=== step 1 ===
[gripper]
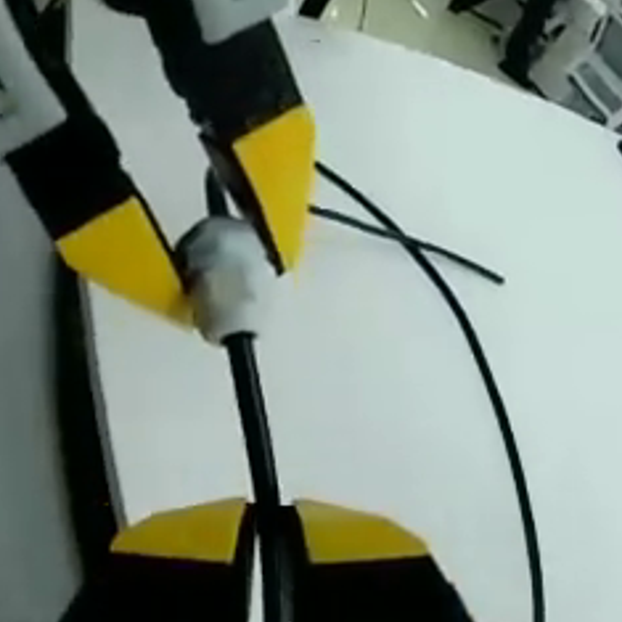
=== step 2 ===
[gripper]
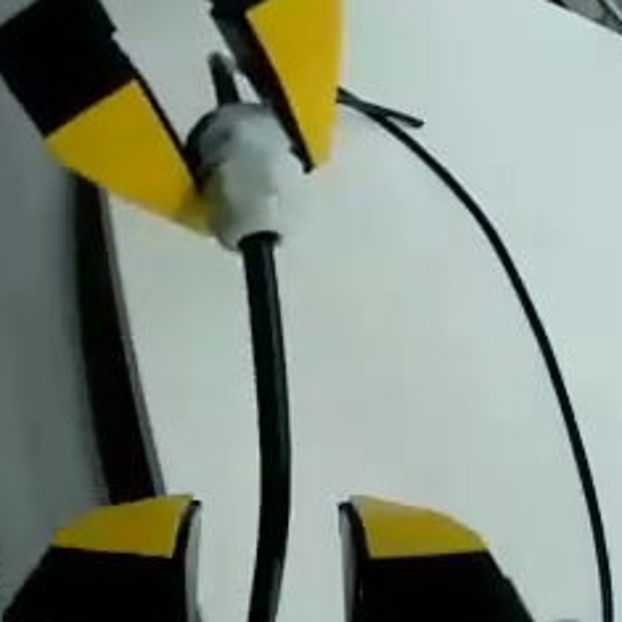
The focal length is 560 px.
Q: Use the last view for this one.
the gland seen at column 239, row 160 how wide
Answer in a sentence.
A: The estimated width of the gland seen at column 239, row 160 is 0.8 inches.
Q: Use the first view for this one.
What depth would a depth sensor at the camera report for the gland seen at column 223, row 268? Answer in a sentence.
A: The camera depth at the gland seen at column 223, row 268 is 5.4 inches.
